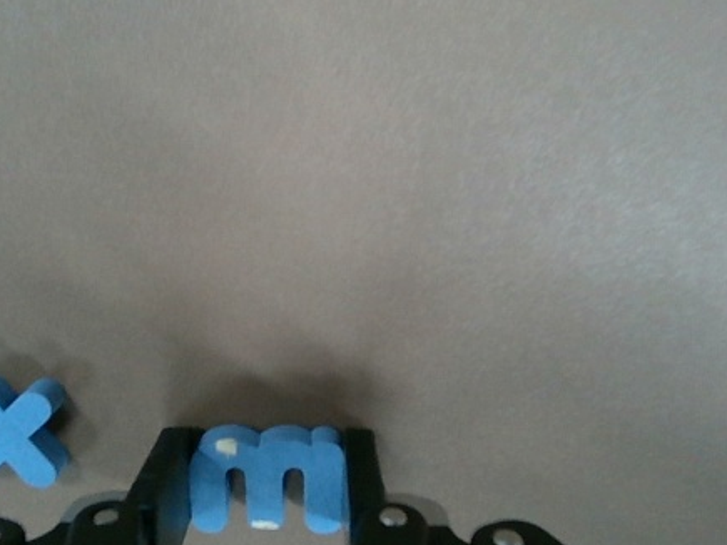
<question>How far is pixel (306, 22) from where the picture was taken? Report lengths in centimeters. Answer in JSON.</question>
<answer>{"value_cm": 13.7}</answer>
<question>Could you work out the distance between pixel (380, 460) and pixel (385, 298)? Report lengths in centimeters. Answer in JSON.</question>
<answer>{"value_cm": 4.1}</answer>
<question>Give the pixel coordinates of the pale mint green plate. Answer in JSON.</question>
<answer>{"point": null}</answer>
